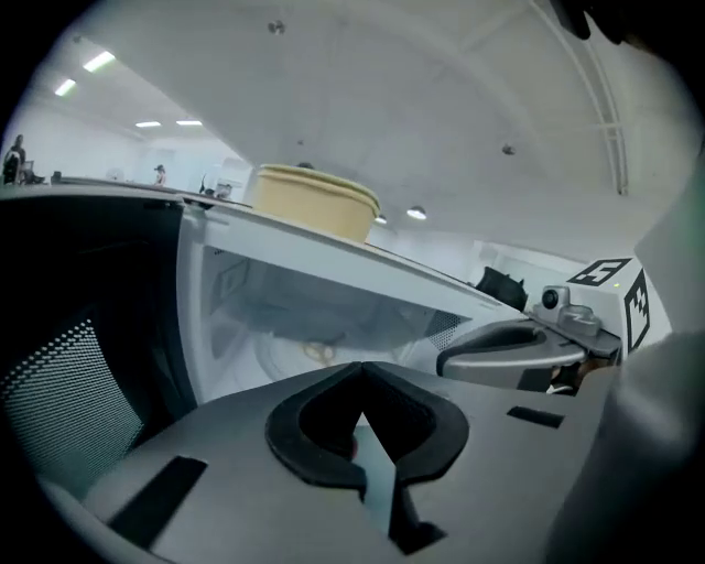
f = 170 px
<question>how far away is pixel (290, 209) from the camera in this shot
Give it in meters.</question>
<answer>0.170 meters</answer>
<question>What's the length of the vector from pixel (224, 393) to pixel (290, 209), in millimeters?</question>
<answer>229 millimeters</answer>
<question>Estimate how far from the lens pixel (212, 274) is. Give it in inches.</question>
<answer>4.3 inches</answer>
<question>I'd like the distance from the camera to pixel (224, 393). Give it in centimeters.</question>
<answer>14.3 centimeters</answer>
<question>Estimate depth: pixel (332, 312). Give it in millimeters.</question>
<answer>435 millimeters</answer>
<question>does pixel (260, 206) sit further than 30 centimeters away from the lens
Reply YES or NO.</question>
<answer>NO</answer>
